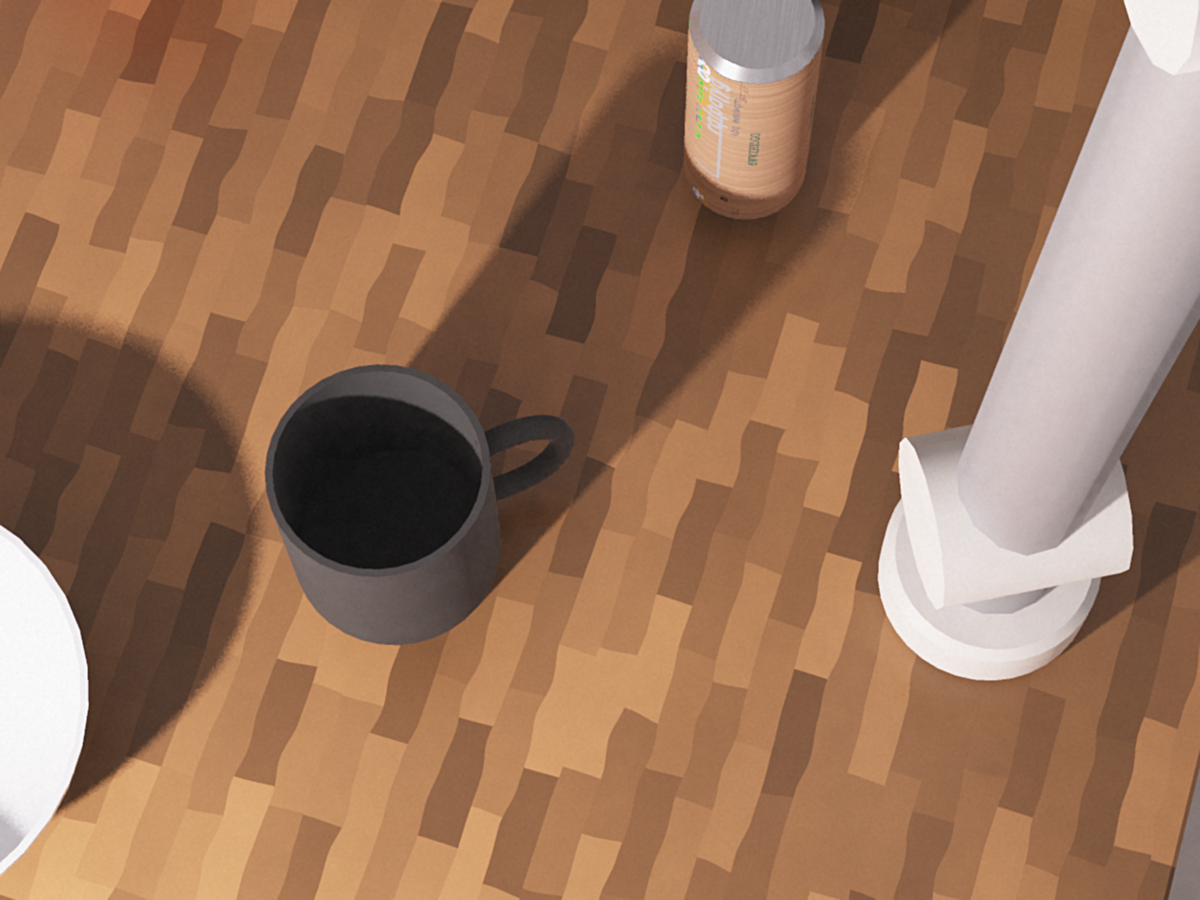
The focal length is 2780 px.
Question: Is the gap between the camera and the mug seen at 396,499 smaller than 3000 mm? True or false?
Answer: True

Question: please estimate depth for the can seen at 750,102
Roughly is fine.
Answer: Around 1093 mm.

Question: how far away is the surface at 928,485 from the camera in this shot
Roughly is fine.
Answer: 1023 mm or so.

